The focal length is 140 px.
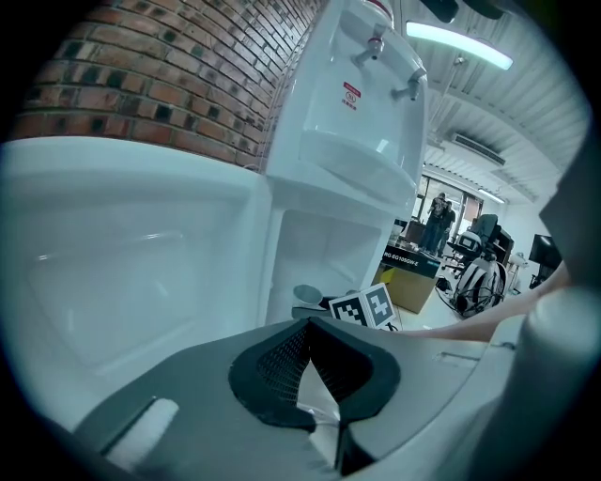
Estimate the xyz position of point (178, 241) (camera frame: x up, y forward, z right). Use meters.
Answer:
(0.001, 0.087, -0.093)

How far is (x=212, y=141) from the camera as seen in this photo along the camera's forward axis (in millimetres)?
357

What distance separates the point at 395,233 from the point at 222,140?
2.767 feet

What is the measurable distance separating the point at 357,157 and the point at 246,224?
138 millimetres

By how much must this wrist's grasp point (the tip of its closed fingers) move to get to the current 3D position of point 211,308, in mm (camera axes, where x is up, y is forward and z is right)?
(-19, 21, -107)

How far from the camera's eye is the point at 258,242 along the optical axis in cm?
16.0

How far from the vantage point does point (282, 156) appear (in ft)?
0.406

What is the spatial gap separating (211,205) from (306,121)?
12.3 cm

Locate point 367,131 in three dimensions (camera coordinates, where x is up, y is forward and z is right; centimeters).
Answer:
(16.8, 17.2, 9.8)

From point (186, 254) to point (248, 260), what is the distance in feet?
0.232

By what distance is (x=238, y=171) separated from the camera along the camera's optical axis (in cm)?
10.6

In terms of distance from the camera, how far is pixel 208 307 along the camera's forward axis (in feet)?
0.417

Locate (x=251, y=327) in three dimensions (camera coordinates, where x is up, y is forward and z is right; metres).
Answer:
(-0.139, 0.204, -0.084)

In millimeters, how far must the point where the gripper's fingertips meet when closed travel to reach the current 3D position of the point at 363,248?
232

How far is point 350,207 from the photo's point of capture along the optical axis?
203 mm

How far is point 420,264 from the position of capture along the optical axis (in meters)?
0.465

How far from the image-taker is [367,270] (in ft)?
1.016

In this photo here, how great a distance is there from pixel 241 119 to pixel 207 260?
575 millimetres

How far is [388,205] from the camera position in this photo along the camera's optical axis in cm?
19.8

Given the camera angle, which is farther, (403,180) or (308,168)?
(403,180)

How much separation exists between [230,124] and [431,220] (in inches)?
166.60

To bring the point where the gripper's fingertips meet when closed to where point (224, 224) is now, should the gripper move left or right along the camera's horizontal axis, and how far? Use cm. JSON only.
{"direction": "left", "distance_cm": 7.8}

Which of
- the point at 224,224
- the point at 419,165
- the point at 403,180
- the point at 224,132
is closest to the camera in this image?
the point at 224,224

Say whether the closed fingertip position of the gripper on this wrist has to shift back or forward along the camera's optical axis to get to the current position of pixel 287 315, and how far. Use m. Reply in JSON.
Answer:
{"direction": "forward", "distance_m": 0.182}

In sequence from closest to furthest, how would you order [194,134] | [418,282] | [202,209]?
[202,209]
[194,134]
[418,282]

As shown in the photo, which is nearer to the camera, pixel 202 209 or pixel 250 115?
pixel 202 209

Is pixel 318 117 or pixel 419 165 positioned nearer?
pixel 318 117
